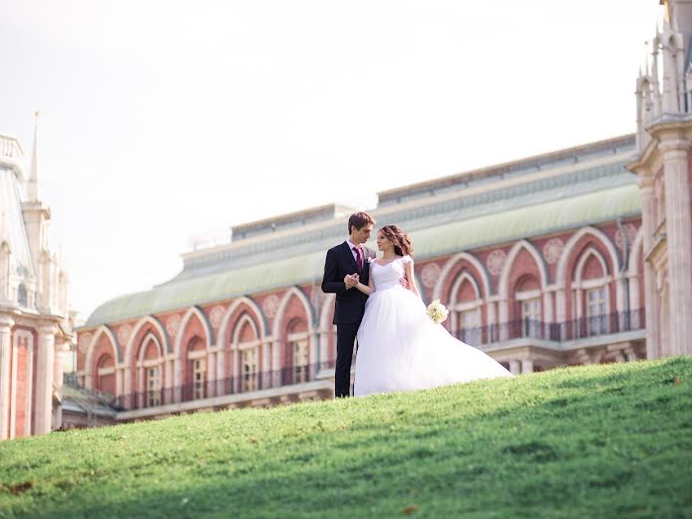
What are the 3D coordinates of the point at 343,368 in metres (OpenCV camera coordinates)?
(-0.03, 1.49, 24.03)

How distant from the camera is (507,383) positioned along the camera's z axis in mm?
23032

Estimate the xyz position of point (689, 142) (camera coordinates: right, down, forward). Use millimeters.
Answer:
(9085, -3085, 46230)

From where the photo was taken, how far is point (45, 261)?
2609 inches

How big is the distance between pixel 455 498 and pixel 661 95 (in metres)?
31.4

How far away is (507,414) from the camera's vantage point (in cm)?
2069

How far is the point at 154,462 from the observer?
20805 mm

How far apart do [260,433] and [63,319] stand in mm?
45569

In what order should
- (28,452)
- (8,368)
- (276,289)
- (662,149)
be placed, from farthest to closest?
(276,289) > (8,368) > (662,149) > (28,452)

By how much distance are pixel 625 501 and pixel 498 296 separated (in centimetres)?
5388

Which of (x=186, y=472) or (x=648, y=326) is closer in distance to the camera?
(x=186, y=472)

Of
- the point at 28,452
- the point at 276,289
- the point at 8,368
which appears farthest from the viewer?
the point at 276,289

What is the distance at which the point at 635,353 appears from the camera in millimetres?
64618

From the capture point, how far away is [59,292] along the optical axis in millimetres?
68018

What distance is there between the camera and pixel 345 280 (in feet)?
77.8

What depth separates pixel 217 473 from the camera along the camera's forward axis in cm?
1968

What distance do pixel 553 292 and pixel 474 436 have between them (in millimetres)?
49209

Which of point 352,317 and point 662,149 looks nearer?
point 352,317

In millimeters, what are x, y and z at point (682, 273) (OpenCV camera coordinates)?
(8692, 358, 45167)

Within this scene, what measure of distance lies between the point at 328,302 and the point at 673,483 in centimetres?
5960

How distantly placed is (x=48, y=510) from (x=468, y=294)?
5336 centimetres

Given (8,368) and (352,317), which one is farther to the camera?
(8,368)

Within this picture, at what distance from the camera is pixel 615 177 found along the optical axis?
69.6 metres
